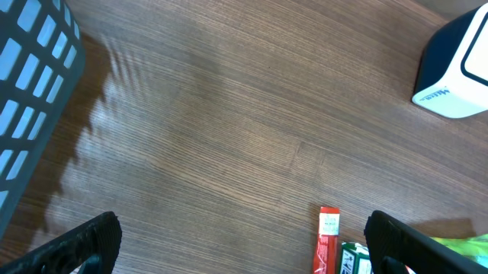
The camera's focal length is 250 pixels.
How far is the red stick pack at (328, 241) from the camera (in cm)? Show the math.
True size ≈ 2.6 cm
Endpoints: (317, 240), (337, 242)
Apparent size = √((337 - 317)² + (242 - 240)²) = 20 px
Distance = focal length · true size / apparent size = 250 · 2.6 / 20 = 32.5 cm
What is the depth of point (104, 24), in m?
0.295
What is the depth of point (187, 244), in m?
0.279
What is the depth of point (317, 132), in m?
0.326
